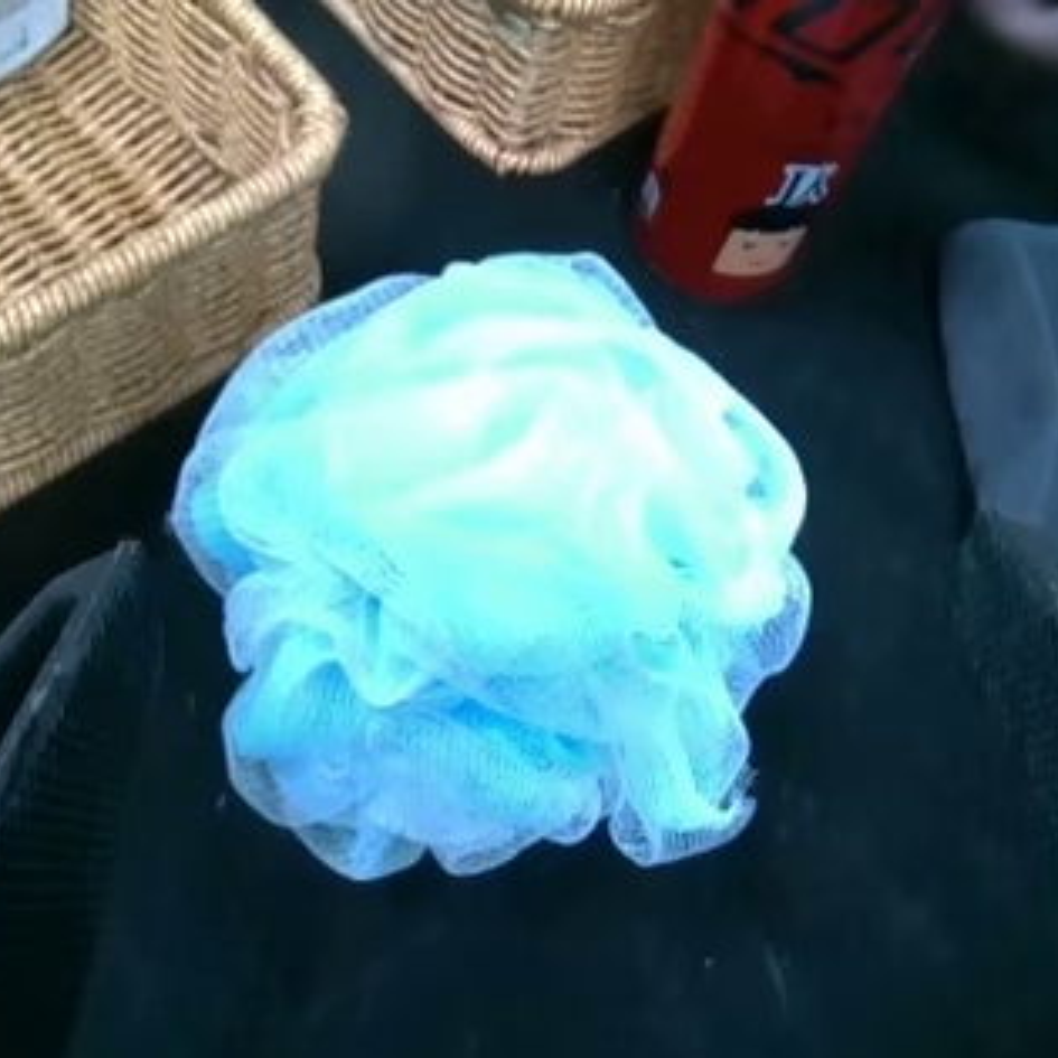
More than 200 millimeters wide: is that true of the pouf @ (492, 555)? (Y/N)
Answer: N
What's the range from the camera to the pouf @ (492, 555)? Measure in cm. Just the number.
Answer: 20.3
